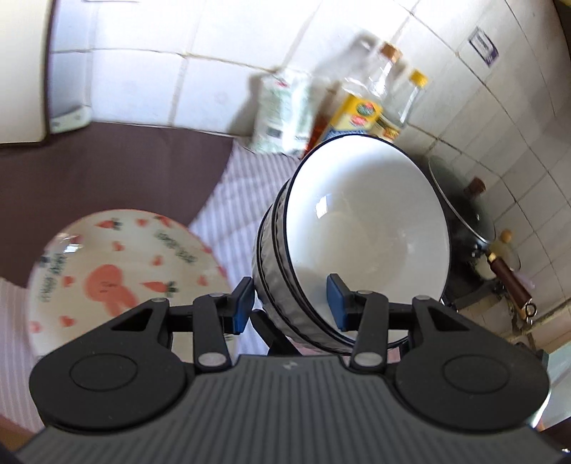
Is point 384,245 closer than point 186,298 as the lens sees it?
Yes

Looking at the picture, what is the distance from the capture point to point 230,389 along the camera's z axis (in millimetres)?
50

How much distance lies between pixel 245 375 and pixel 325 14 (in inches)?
16.84

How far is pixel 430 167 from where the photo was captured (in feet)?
1.69

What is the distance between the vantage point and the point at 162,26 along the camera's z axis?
260mm

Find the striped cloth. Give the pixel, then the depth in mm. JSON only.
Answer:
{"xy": [243, 185], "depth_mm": 389}

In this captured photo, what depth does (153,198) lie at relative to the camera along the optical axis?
31.0 centimetres

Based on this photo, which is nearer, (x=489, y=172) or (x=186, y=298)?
(x=186, y=298)

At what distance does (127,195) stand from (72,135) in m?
0.16

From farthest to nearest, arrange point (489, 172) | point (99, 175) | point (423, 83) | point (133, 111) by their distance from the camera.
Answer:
point (489, 172) > point (423, 83) > point (133, 111) > point (99, 175)

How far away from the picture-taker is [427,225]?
164 mm

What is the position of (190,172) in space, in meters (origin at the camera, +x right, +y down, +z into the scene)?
(-0.140, -0.071, 0.362)

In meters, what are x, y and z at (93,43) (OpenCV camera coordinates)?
(-0.275, -0.252, 0.233)

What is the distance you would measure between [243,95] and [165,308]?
0.40 m

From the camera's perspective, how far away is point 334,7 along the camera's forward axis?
0.965 ft

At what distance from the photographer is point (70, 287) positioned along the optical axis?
0.18m

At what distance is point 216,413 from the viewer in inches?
1.68

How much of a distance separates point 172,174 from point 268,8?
0.27m
